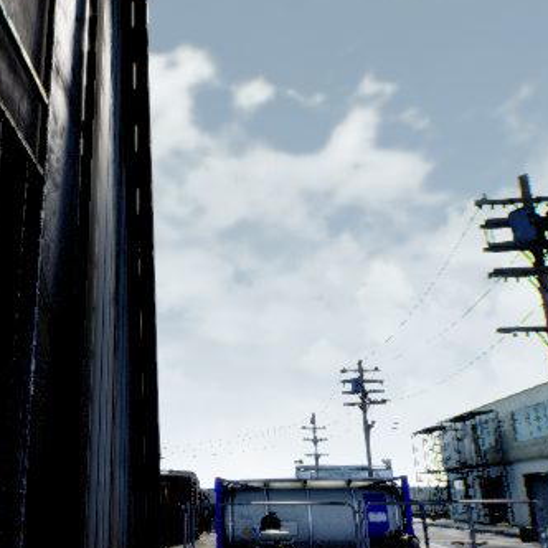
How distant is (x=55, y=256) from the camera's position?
5033 mm

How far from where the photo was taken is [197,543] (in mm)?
25393

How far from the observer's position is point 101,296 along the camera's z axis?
6916 millimetres

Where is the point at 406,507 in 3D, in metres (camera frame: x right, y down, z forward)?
(4.60, 8.29, 18.58)

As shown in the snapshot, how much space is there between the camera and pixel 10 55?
12.9ft

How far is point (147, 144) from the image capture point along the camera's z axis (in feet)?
32.6

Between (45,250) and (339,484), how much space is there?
1716cm

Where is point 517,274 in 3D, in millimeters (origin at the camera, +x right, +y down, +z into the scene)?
(5648, 171, 13967)

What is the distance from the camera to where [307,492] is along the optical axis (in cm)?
1874

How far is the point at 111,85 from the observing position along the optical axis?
851cm

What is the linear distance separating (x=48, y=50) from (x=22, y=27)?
21.9 inches

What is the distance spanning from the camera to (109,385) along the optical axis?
7.04 meters

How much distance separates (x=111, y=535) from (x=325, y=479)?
1419 cm

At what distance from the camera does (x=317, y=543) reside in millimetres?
17987

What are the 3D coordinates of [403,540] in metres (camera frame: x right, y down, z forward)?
(3.46, 7.26, 14.13)

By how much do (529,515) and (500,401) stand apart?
355 inches
